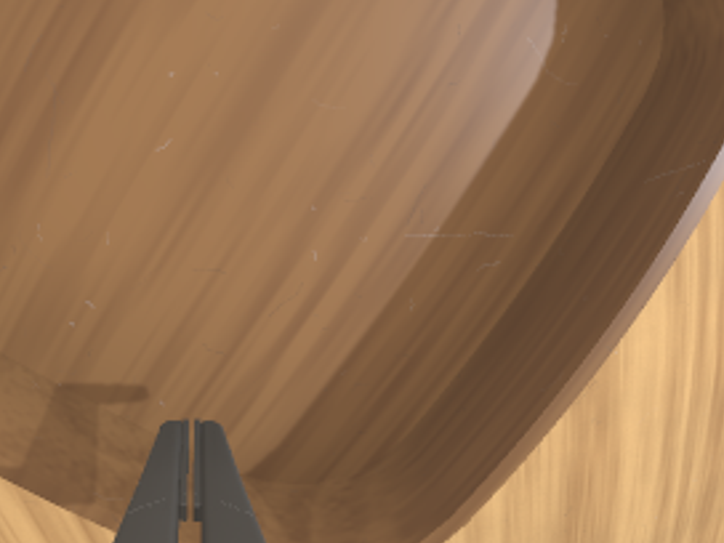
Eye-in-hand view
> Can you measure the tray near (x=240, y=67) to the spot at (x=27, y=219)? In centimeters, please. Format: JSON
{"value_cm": 5}
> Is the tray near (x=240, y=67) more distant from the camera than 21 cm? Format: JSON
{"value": false}
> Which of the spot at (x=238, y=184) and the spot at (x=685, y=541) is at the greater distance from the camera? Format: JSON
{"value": "spot at (x=685, y=541)"}
